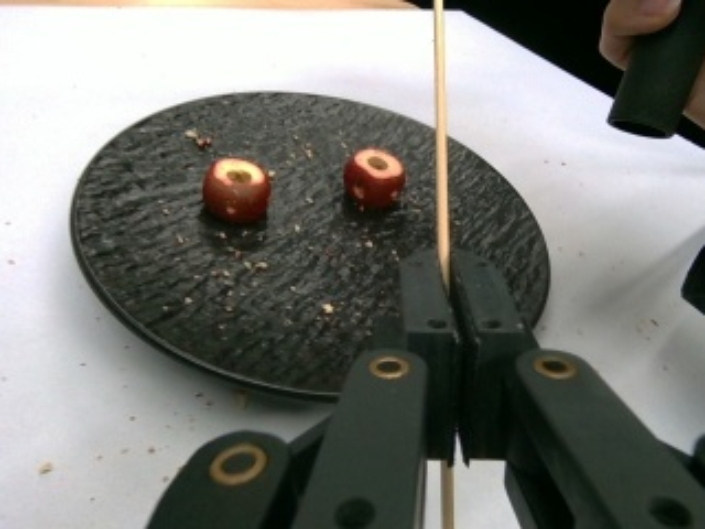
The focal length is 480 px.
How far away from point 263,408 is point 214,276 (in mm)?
56

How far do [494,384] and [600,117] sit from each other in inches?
17.27

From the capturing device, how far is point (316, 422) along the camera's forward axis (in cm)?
16.7

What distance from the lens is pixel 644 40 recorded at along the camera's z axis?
0.520 feet

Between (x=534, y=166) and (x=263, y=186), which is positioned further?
(x=534, y=166)

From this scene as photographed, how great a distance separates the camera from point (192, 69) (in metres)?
0.340

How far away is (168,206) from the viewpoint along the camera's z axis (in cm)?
21.4

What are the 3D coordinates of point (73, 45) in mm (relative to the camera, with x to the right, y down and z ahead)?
(-184, -146, 333)

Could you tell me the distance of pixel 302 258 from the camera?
21.1 centimetres

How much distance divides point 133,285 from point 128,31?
276 mm

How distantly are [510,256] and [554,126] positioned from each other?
22.3 centimetres

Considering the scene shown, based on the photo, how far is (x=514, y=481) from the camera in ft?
0.240

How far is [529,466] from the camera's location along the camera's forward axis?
6.9 cm

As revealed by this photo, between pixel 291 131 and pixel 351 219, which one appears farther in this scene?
pixel 291 131

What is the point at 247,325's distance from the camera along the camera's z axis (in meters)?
0.175

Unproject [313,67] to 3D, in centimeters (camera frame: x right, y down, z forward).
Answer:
(-3.0, -15.6, 38.2)

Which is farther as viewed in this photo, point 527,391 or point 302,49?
point 302,49

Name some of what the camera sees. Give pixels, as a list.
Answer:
- skewer [439,133]
